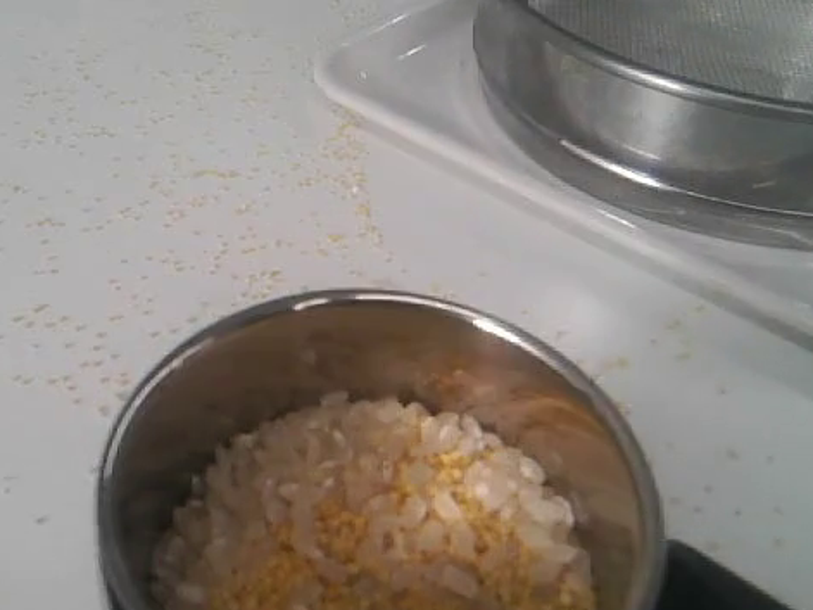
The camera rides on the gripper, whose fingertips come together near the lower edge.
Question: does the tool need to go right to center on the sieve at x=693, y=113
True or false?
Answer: true

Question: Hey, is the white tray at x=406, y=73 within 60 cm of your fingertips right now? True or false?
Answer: true

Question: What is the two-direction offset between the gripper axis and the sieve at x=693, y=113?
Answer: right by 10.4 cm, then up by 5.7 cm

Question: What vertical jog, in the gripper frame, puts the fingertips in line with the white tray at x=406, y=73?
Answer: up by 6.6 cm

